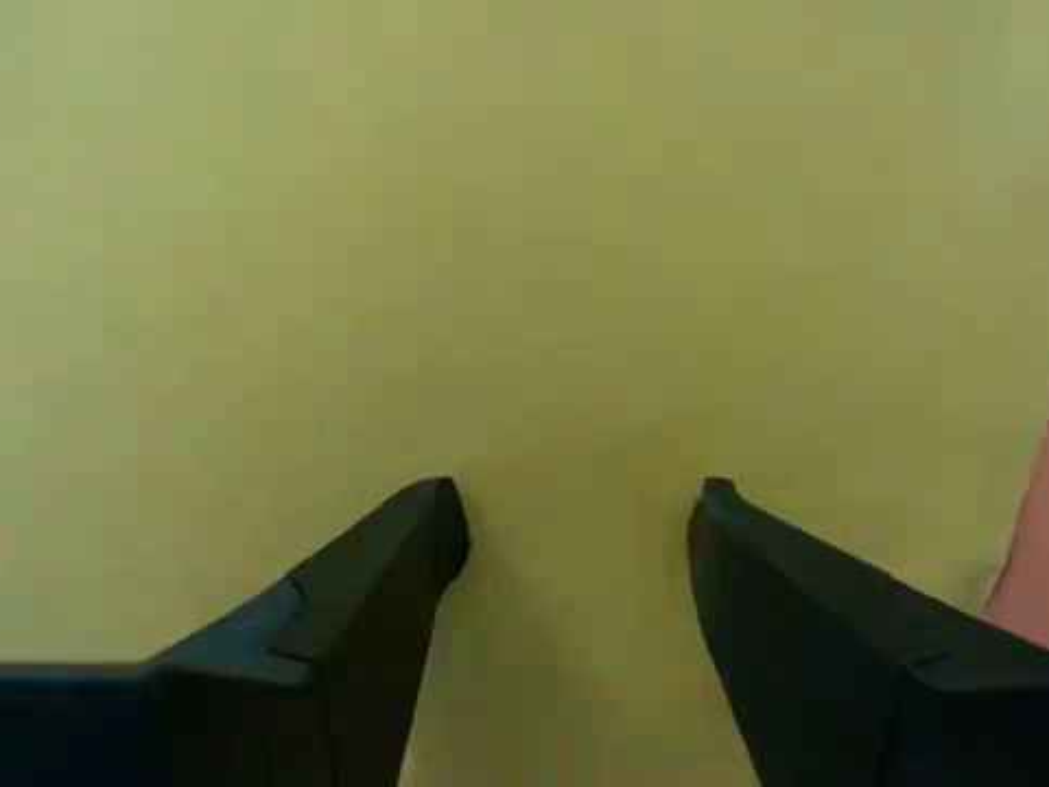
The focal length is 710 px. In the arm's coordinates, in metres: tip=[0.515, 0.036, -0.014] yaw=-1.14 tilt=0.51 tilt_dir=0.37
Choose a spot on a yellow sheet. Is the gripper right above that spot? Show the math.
Yellow sheet: pixel (578, 416)
Going straight down, the gripper lands at: (554, 523)
Error right in the image ≈ 0.003 m
Error up in the image ≈ 0.017 m
Image right, in the arm's axes = (cos(yaw), sin(yaw)) = (cos(-1.14), sin(-1.14)) = (0.418, -0.909)
Image up, in the arm's axes = (-sin(yaw), cos(yaw)) = (0.909, 0.418)
Move = error right × image right + error up × image up = 0.003 × (0.418, -0.909) + 0.017 × (0.909, 0.418) = (0.017, 0.004) m
Target = tip + move = (0.515, 0.036) + (0.017, 0.004) = (0.532, 0.040) m
Distance to move = √(0.017² + 0.004²) = 0.017 m
Lined up (within 0.02 m)? 0.017 < 0.02, so yes
